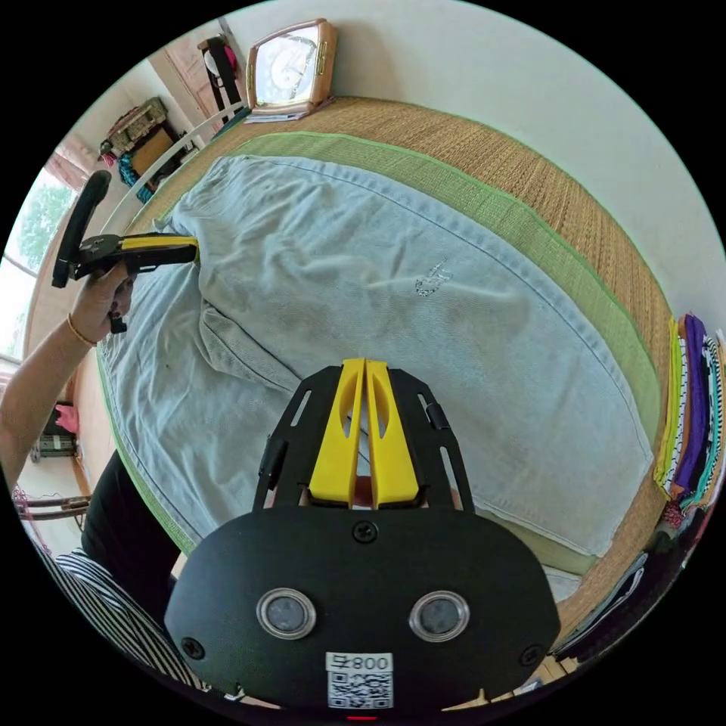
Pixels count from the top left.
If you measured from the camera, would the spot at pixel (196, 327) or the spot at pixel (398, 427) be closer?
a: the spot at pixel (398, 427) b: the spot at pixel (196, 327)
Answer:
a
Out of the spot at pixel (221, 228) and the spot at pixel (232, 444), which one is the farther away?
a: the spot at pixel (232, 444) b: the spot at pixel (221, 228)
Answer:
b
depth from camera for the spot at pixel (268, 386)
a: 34.1 cm b: 9.8 cm c: 18.3 cm
Answer:
c
Does the spot at pixel (205, 407) fall at a range of less than 39 cm from the camera?
a: No b: Yes
Answer:
b
What depth does the camera see the spot at pixel (242, 382) at?
a: 19.6 cm b: 34.7 cm c: 11.1 cm
Answer:
a
What's the distance between the spot at pixel (221, 228) and the spot at pixel (268, 386)?
a: 26.3 cm b: 54.7 cm
Answer:
a
dist the spot at pixel (398, 427) to the spot at pixel (205, 407)?
a: 104.6 cm b: 49.1 cm c: 222.7 cm d: 23.1 cm
Answer:
d
